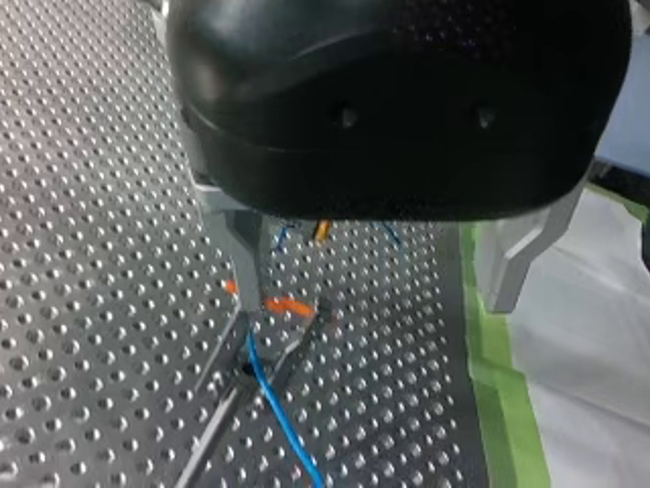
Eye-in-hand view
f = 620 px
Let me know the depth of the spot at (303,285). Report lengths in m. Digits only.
0.471
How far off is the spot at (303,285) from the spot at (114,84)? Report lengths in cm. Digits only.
27.4
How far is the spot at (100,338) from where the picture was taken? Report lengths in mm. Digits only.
366
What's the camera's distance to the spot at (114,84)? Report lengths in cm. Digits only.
57.9
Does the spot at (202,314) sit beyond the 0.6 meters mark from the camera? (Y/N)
N
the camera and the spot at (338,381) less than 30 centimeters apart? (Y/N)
N
